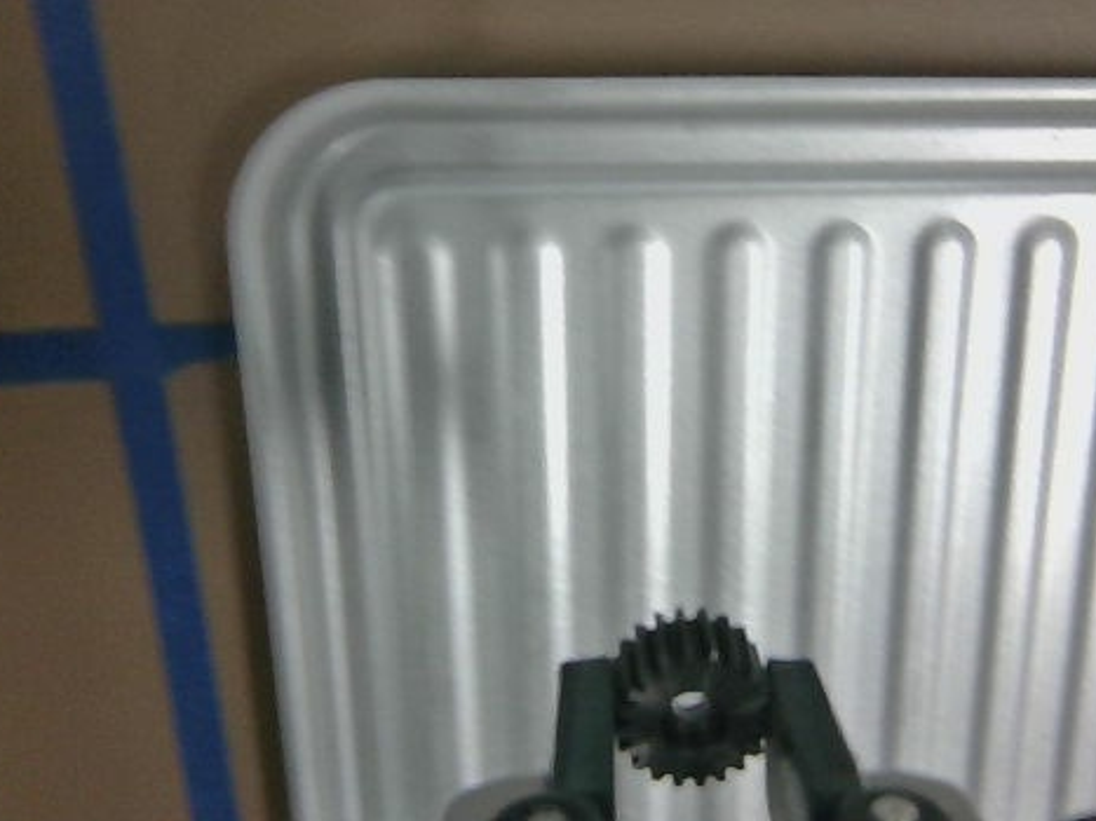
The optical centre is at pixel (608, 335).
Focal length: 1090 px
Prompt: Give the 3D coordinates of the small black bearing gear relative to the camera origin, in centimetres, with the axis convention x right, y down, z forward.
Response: [1.1, 4.6, 14.7]

